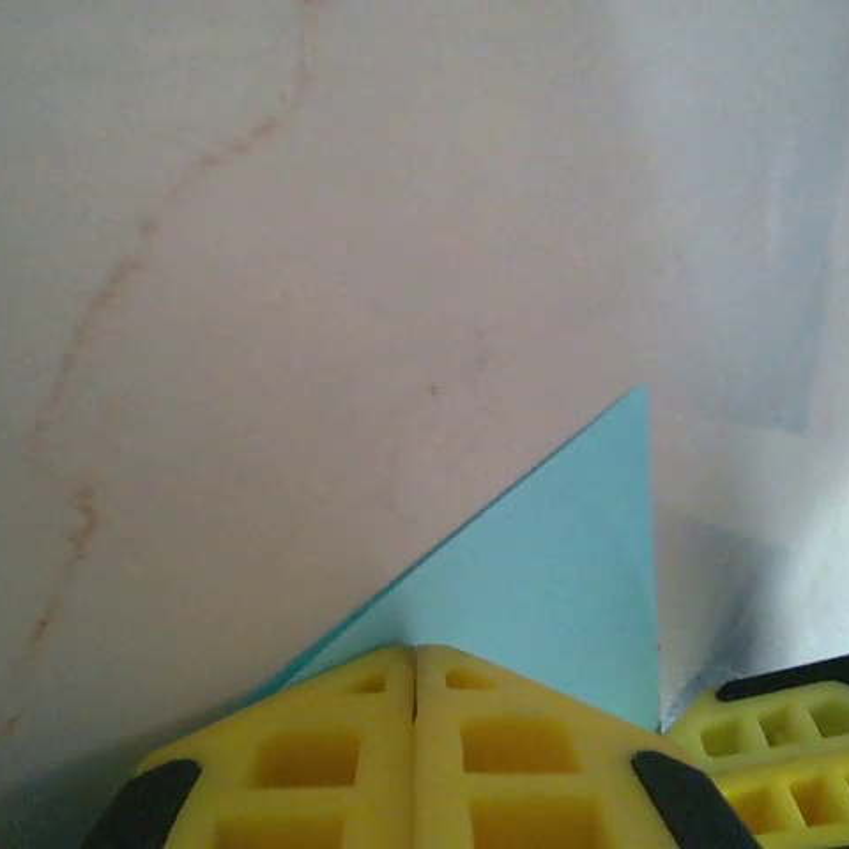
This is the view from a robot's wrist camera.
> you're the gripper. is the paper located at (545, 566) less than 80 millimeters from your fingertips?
yes
